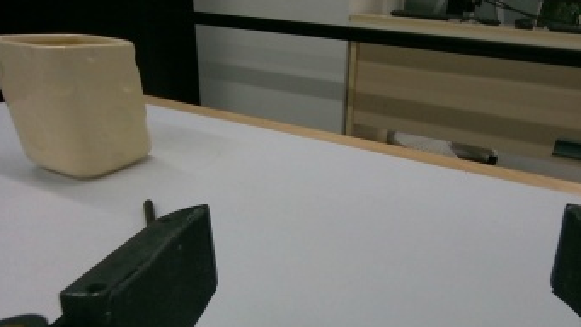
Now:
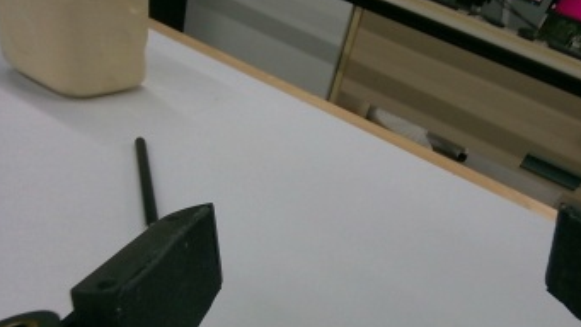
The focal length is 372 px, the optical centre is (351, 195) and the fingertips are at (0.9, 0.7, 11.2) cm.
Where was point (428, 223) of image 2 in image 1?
[445, 225]
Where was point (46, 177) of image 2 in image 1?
[64, 252]
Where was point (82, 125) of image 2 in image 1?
[97, 200]
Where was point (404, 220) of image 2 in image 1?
[419, 226]
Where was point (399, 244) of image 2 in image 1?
[415, 250]
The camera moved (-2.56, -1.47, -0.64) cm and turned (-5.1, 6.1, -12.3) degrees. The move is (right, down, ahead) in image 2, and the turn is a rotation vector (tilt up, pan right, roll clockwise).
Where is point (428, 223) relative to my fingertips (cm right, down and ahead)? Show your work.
In image 1: (445, 225)
Lens distortion: small
With the camera's turn undone = (445, 225) rotated by (5.1, -6.1, 12.3) degrees = (399, 206)
Disparity in x = 399 - 428 = -29 px
Pixels from centre = 399 - 351 = 48 px
Depth = (focal length · move right - pixels from centre · move ahead) / disparity = (372 · (-2.56) - 48 · (-0.64)) / (-29) = (-952.32 - (-30.72)) / (-29) = -921.6 / (-29) = 31.8 cm
Right of the camera = (x - centre x) · depth / focal length = (428 - 351) · 31.8 / 372 = 6.6 cm
Down from the camera = (y - centre y) · depth / focal length = (223 - 195) · 31.8 / 372 = 2.4 cm
Offset = (right, down, depth) - fingertips = (6.6, 2.4, 31.8) - (0.9, 0.7, 11.2) = (5.7, 1.7, 20.6) cm
If I closed now, would that point be between the fingertips? no
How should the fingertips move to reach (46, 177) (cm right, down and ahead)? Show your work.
In image 1: (64, 252)
Lens distortion: small
With the camera's turn undone = (64, 252) rotated by (5.1, -6.1, 12.3) degrees = (-7, 150)
Disparity in x = -7 - 46 = -53 px
Pixels from centre = -7 - 351 = -358 px
Depth = (focal length · move right - pixels from centre · move ahead) / disparity = (372 · (-2.56) - (-358) · (-0.64)) / (-53) = (-952.32 - 229.12) / (-53) = -1181.44 / (-53) = 22.3 cm
Right of the camera ≈ -18.5 cm
Down from the camera ≈ -1.1 cm
Offset = (right, down, depth) - fingertips = (-18.5, -1.1, 22.3) - (0.9, 0.7, 11.2) = (-19.4, -1.8, 11.1) cm
If I closed now, would that point be between the fingertips? no
